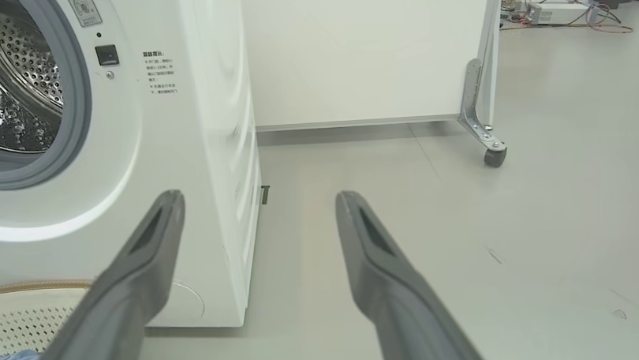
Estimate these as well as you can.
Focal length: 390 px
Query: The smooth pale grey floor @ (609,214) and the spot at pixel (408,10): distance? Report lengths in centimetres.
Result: Roughly 63.3 centimetres.
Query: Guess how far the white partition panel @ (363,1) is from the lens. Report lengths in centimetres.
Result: Close to 100.6 centimetres.
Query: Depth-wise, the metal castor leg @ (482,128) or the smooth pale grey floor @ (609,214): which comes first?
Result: Closer: the smooth pale grey floor
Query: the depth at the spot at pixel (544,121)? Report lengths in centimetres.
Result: 129.2 centimetres.
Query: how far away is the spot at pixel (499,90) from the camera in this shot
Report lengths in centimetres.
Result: Depth: 153.3 centimetres.
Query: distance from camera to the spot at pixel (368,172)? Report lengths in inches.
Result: That's 41.6 inches.
